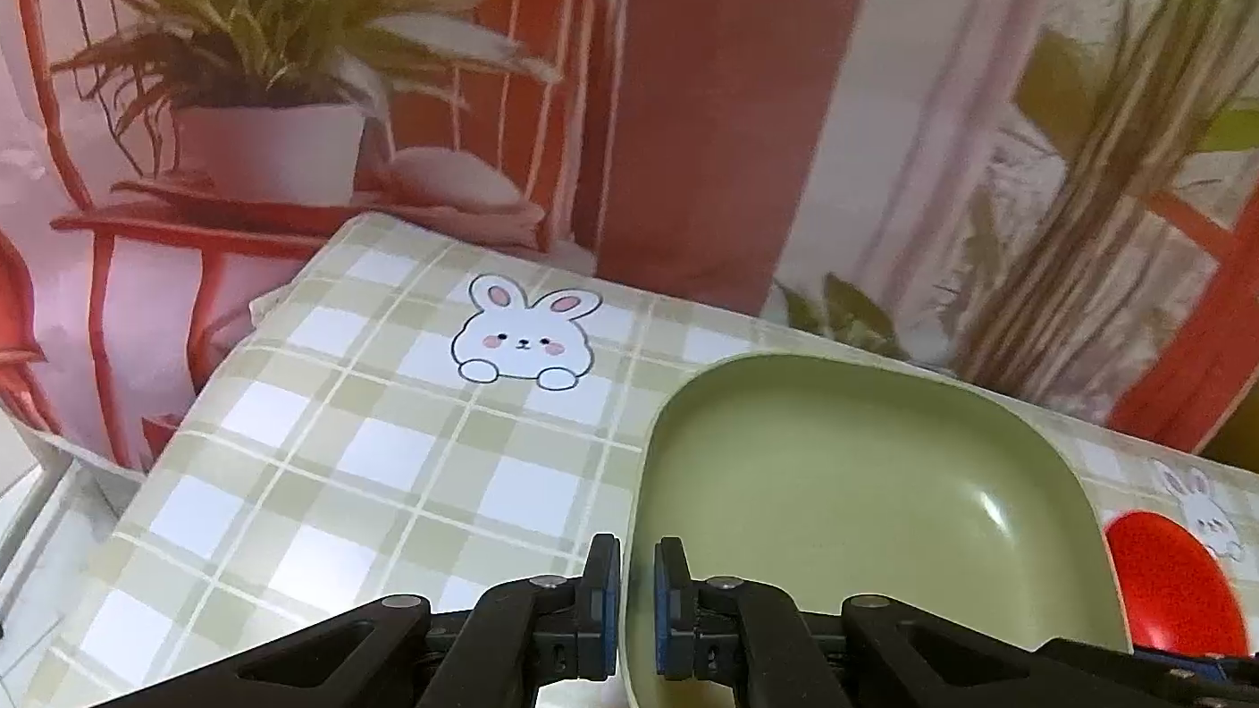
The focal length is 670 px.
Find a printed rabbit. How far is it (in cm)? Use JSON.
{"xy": [537, 342], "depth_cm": 33.8}
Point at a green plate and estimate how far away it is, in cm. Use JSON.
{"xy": [810, 476], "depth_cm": 19.1}
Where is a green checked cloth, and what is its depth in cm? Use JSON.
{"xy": [339, 467], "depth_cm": 26.5}
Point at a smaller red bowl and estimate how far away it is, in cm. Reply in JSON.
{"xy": [1178, 597], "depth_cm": 24.4}
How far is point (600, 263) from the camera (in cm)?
42.5
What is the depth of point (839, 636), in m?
0.093
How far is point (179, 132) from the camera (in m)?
0.344
